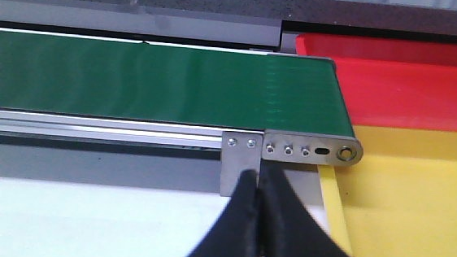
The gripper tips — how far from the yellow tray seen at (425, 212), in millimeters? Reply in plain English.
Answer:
From the end effector fingertips to the yellow tray seen at (425, 212) it is 279 mm.
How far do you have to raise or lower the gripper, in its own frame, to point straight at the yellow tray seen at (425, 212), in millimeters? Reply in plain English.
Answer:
In gripper coordinates, the vertical correction needed to align with the yellow tray seen at (425, 212) is 150 mm down.
